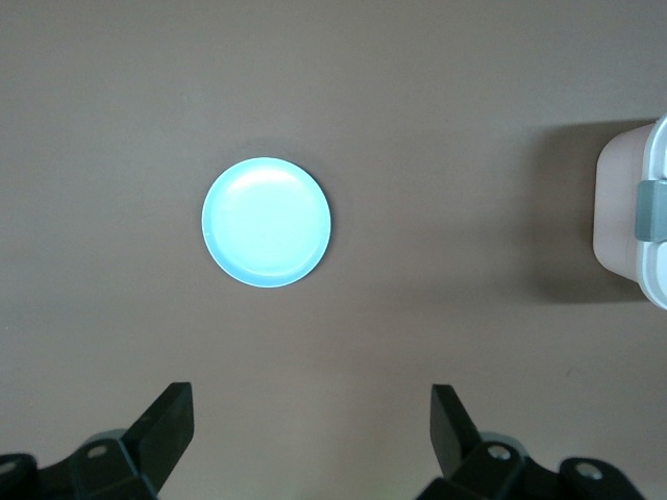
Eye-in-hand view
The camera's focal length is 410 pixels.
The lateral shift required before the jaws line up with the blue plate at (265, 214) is 9 centimetres to the left.
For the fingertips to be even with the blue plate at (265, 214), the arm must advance 43 centimetres.
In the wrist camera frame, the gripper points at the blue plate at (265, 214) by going up.
